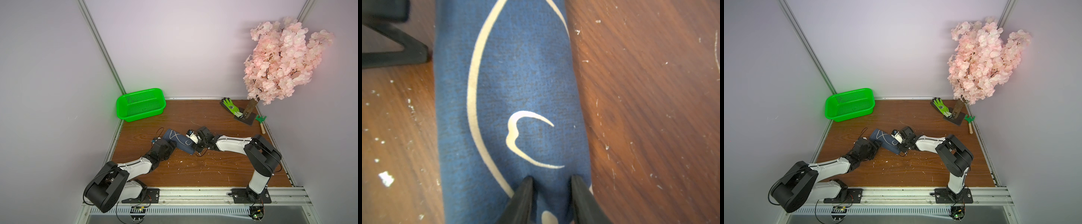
Which gripper-frame move puts the fingers right at the pillowcase at <517, 86>?
a. 2 cm to the left, 6 cm up, 3 cm forward b. 2 cm to the right, 6 cm up, 3 cm forward c. 2 cm to the left, 6 cm down, 3 cm forward d. 2 cm to the right, 6 cm down, 3 cm forward
Answer: a
